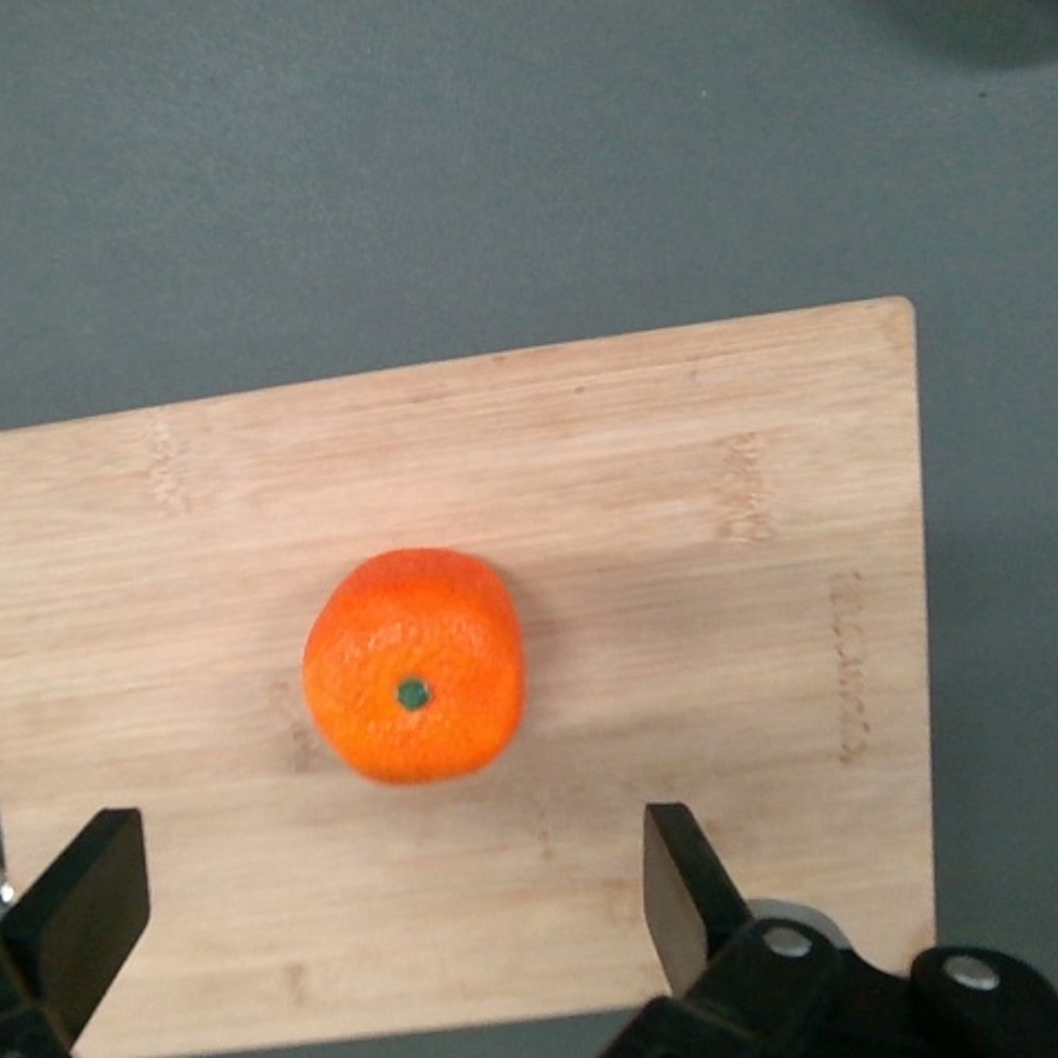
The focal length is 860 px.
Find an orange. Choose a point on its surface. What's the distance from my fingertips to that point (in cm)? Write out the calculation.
Where the fingertips would meet: pixel (398, 861), depth ≈ 16.4 cm
Orange: pixel (413, 651), depth ≈ 22.9 cm
Ahead = object depth − fingertip depth = 22.9 − 16.4 = 6.5 cm
Right of the fingertips ≈ 0.0 cm
Down from the fingertips ≈ -3.2 cm
Total distance = √(ahead² + right² + down²) = √(6.5² + 0.0² + (-3.2)²) = 7.2 cm
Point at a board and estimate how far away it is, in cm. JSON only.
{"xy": [688, 497], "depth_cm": 27.4}
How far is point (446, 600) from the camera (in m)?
0.235
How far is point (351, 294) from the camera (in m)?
0.276
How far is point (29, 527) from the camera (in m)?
0.279
